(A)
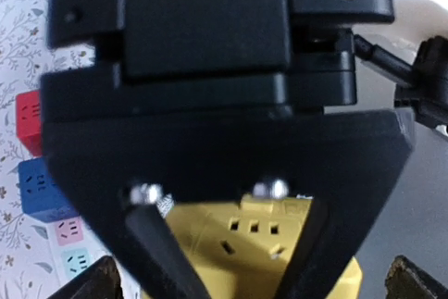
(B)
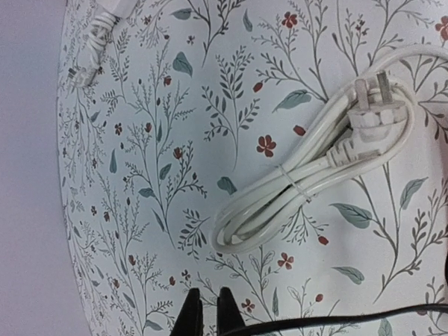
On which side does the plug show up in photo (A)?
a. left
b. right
a.
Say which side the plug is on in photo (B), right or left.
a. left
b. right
b.
